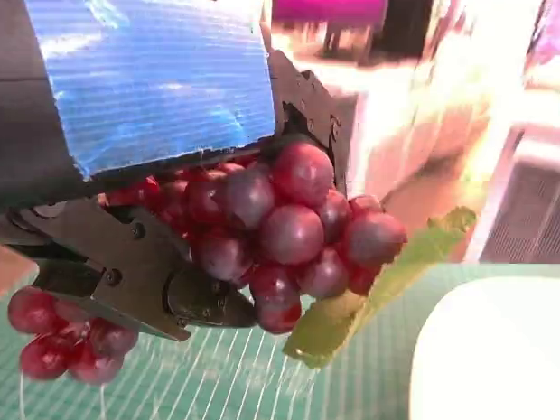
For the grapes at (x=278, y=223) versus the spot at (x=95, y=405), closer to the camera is the grapes at (x=278, y=223).
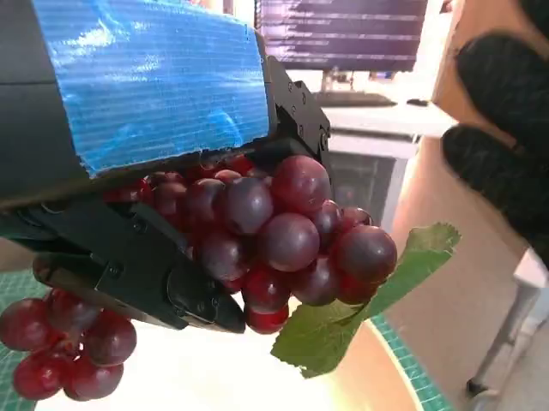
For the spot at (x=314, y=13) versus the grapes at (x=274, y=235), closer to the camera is the grapes at (x=274, y=235).
